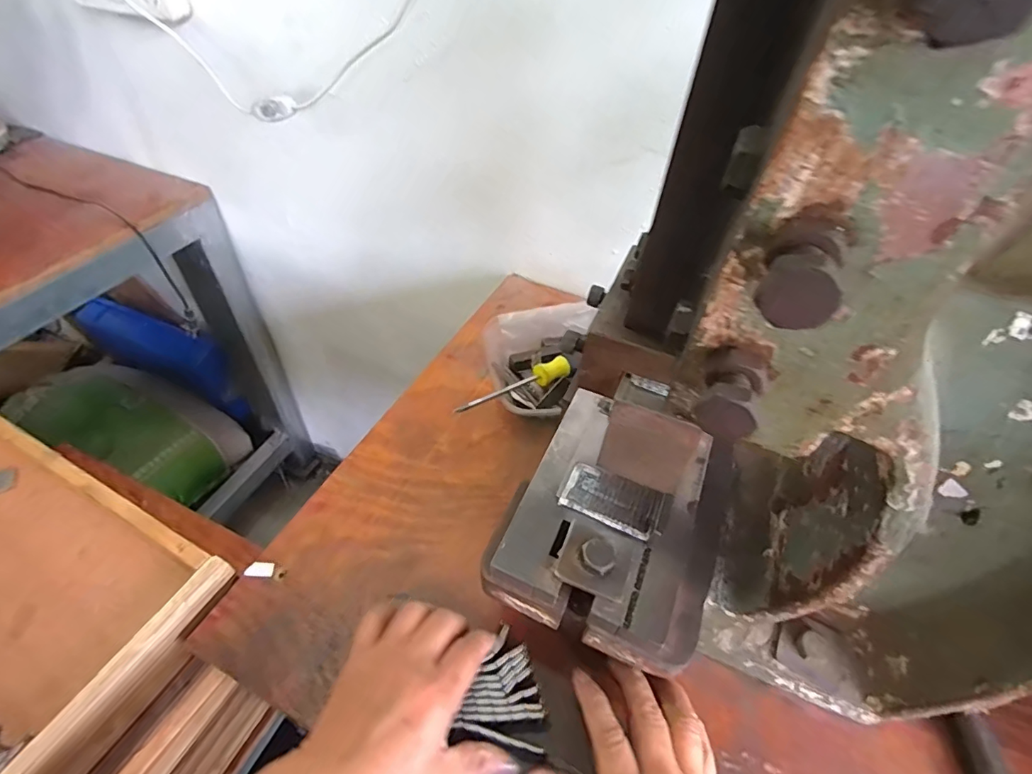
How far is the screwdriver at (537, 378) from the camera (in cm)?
46.3
